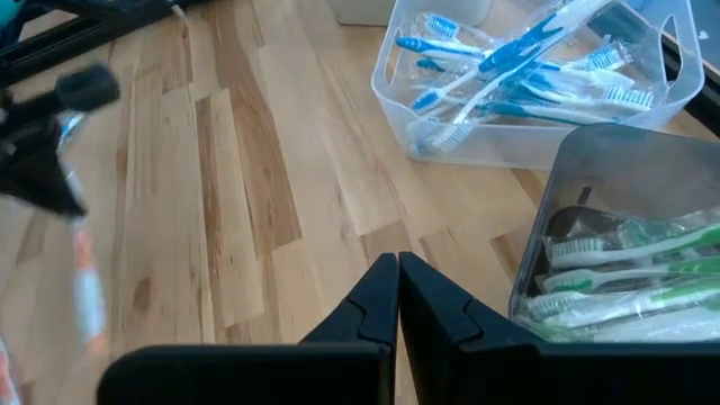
How much extra depth does pixel (405, 102) have over pixel (689, 165)? 136 mm
So which is further, pixel (287, 341) or pixel (648, 317)? pixel (287, 341)
Find which of pixel (573, 205) and pixel (162, 110) lies farther from the camera. pixel (162, 110)
I'd like the distance from the camera to pixel (567, 240). 243 mm
